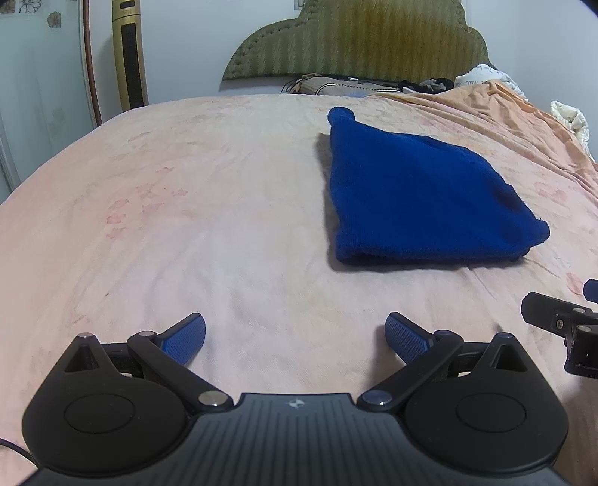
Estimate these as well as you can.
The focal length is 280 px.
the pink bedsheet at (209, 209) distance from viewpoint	24.6 cm
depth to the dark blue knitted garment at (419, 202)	21.7 cm
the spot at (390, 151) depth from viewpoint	26.5 cm
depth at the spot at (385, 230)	19.4 cm
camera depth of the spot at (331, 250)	20.8 cm
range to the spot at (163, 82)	116.2 cm
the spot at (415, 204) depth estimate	21.5 cm
